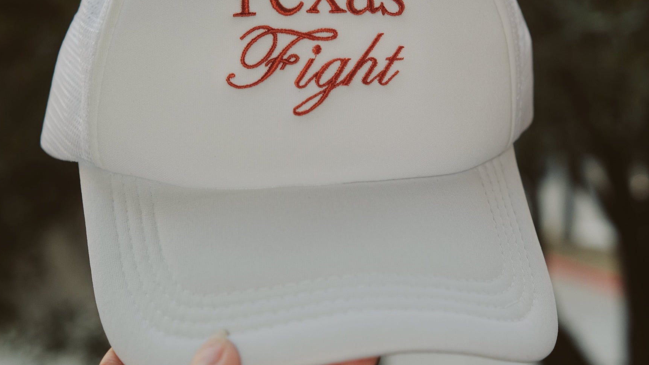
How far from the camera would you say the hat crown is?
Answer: 27.9cm.
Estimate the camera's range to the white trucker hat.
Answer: 28.2cm.
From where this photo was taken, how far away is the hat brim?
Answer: 27.6cm.
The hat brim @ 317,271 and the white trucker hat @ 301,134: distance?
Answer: 5.1cm.
